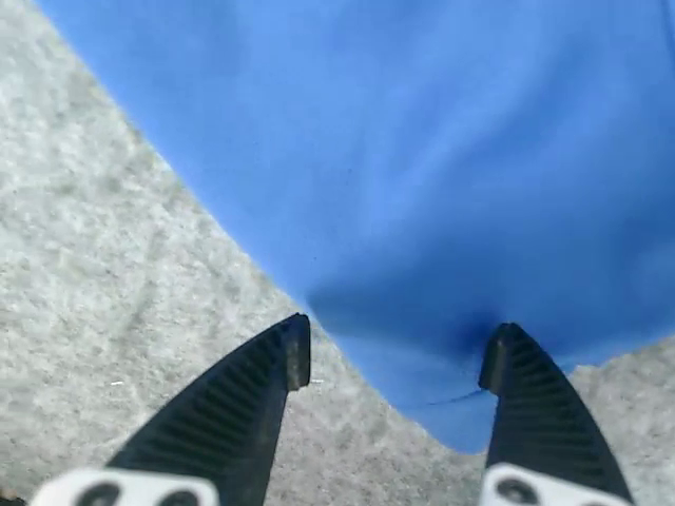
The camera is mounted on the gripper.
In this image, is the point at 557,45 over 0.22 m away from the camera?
No.
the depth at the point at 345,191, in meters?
0.129 m.
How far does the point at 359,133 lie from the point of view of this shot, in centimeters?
12.1 cm.
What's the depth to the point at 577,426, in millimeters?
86 mm.
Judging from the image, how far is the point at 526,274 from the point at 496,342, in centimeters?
2.8 cm.
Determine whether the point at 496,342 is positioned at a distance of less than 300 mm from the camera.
Yes.
